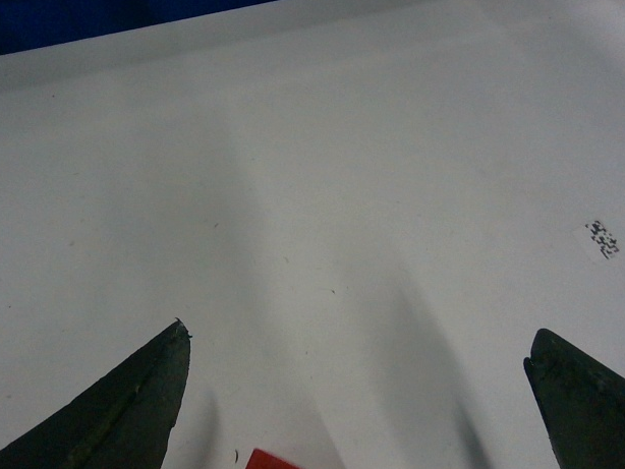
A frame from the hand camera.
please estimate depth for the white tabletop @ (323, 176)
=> 19.5 cm
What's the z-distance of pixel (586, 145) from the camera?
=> 21.2 cm
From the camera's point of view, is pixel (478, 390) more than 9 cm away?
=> yes
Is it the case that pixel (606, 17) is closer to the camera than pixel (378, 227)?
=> no
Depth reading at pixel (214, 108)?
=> 21.9 cm
